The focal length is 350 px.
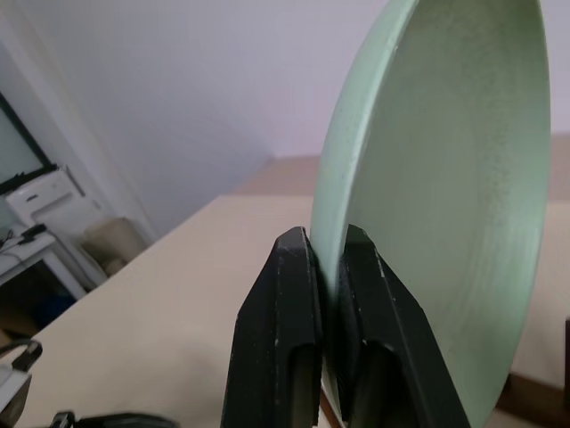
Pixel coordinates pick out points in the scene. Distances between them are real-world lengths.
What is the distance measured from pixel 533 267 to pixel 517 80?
0.313 ft

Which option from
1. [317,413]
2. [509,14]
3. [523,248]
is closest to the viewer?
[317,413]

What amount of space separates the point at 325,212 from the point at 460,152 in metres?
0.119

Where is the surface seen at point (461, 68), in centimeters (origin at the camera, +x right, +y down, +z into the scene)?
(7.2, -5.8, 13.8)

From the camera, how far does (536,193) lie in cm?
18.1

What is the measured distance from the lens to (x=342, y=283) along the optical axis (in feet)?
0.224

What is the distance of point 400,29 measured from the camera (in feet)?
0.225

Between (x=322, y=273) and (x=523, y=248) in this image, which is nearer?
(x=322, y=273)

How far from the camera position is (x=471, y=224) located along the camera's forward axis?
0.183 metres

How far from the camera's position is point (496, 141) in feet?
0.572

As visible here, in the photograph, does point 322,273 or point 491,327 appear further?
point 491,327

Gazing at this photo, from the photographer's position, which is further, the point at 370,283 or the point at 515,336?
the point at 515,336

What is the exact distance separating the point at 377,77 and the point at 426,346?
0.164 ft

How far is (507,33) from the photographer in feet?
0.461

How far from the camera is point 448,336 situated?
169 millimetres

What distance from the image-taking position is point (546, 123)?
17.1cm

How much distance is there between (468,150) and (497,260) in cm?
6.5

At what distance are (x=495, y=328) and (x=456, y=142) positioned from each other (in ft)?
0.320

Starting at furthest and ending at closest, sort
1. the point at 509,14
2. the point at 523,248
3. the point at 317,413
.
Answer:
1. the point at 523,248
2. the point at 509,14
3. the point at 317,413

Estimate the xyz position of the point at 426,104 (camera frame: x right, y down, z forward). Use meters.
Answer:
(0.055, -0.041, 0.131)

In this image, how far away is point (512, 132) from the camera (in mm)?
173

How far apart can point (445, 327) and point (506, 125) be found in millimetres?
104

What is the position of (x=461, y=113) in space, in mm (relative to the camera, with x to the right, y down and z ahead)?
(79, -44, 152)
